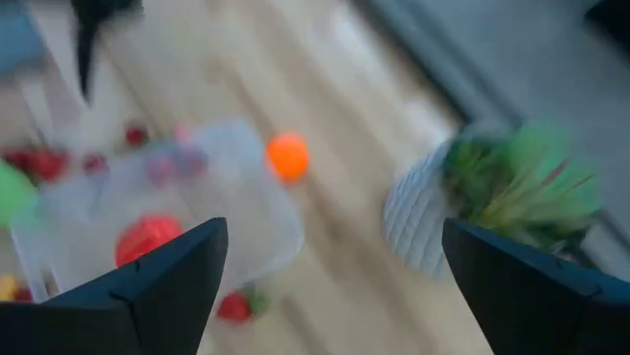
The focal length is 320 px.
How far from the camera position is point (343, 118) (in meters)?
0.427

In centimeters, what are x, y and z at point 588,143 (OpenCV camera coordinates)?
(138.9, -17.3, 162.0)

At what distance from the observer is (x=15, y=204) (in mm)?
290

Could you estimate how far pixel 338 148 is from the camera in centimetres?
40.9

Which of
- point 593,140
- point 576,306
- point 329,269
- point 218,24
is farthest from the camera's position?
point 593,140

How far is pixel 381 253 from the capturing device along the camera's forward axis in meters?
0.371

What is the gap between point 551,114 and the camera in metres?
1.640

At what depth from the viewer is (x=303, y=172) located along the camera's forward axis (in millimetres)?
364

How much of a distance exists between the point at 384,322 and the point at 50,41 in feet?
1.675

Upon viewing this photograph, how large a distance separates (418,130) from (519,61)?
1714mm

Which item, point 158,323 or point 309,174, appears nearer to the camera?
point 158,323

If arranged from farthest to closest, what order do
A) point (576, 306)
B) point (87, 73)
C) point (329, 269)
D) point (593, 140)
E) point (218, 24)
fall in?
1. point (593, 140)
2. point (218, 24)
3. point (329, 269)
4. point (87, 73)
5. point (576, 306)

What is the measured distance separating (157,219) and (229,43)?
0.855ft

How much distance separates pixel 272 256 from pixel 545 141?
0.889 ft

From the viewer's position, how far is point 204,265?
8.5 cm

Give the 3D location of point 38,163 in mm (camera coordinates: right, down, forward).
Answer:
(-268, -14, 309)

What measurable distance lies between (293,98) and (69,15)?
30.1cm

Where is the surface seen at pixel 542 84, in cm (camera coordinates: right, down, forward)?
(121.7, -49.6, 171.0)

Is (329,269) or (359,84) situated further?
(359,84)

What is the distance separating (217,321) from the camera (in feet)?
1.032

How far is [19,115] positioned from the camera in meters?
0.348

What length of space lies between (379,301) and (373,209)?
104mm

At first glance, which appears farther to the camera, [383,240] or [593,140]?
[593,140]
